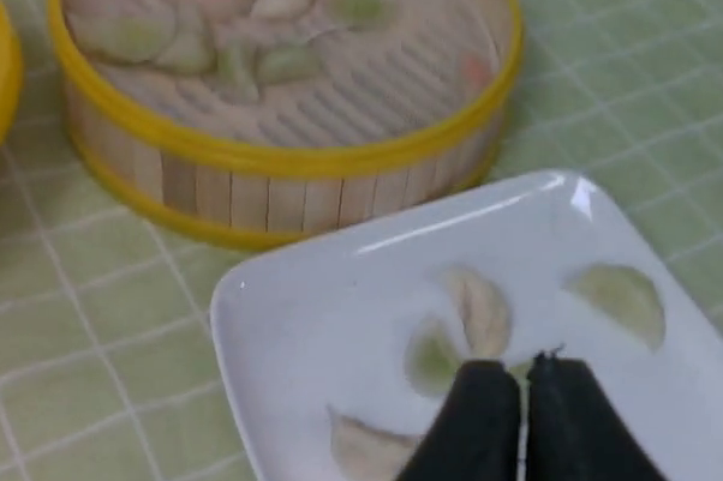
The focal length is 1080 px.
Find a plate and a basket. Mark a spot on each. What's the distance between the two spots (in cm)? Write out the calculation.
Plate: at (308, 324), depth ~ 52.8 cm
Basket: at (272, 185), depth ~ 52.6 cm
Gap across the image ~ 7.0 cm
Depth gap = 52.8 - 52.6 = 0.2 cm
Straight-line distance = sqrt(gap across the image**2 + depth gap**2) = sqrt(7.0**2 + 0.2**2) = 7.0 cm
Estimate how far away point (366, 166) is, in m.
0.53
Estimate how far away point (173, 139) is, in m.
0.52
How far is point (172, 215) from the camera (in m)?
0.55
